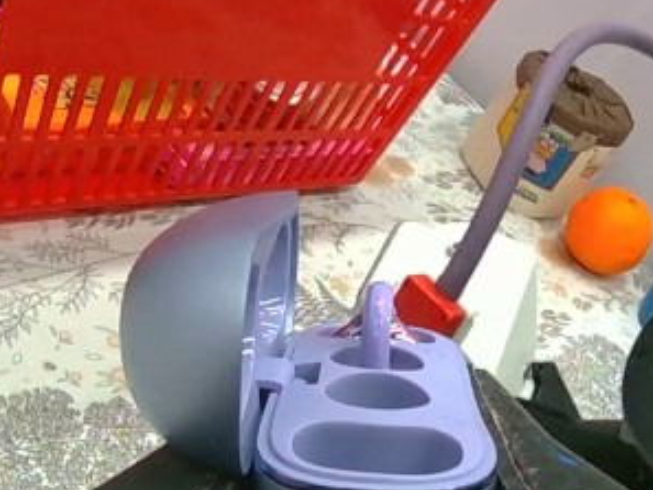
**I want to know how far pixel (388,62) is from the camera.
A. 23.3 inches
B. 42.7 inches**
A. 23.3 inches

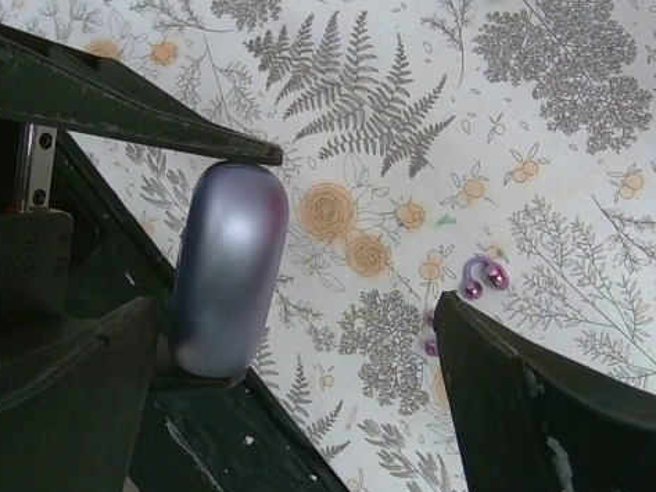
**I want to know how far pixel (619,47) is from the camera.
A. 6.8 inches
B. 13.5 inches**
B. 13.5 inches

